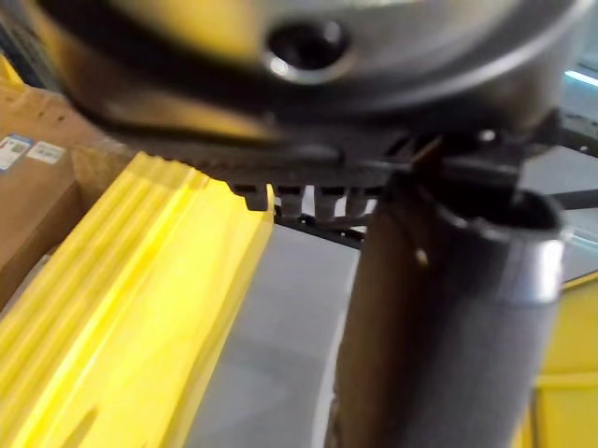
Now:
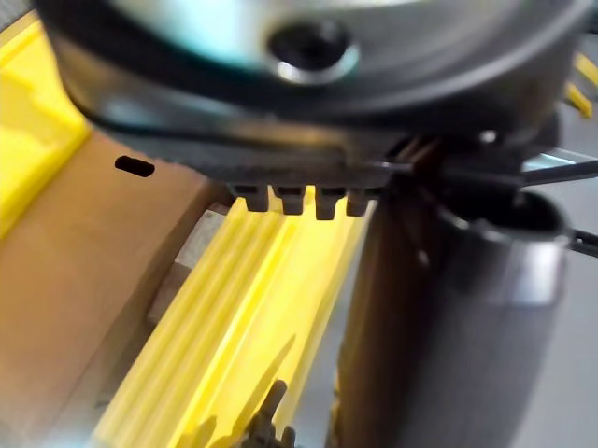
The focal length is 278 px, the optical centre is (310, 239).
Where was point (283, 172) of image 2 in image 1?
on the gripper
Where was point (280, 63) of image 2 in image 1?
moved
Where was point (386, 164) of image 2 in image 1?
on the gripper
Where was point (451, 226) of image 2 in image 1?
on the gripper
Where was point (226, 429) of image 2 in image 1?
out of view
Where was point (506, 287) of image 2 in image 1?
moved
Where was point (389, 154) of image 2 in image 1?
on the gripper
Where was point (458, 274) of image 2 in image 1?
on the gripper
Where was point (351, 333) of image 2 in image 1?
on the gripper
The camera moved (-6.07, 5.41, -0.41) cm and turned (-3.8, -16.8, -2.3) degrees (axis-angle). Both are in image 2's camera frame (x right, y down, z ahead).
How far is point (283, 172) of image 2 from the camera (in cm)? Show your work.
In image 1: it moves with the camera, so can't triangulate
Depth by eye ≈ 6.5 cm
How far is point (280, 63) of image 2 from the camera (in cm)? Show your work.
In image 1: it moved, so can't triangulate
Depth by eye ≈ 4.2 cm
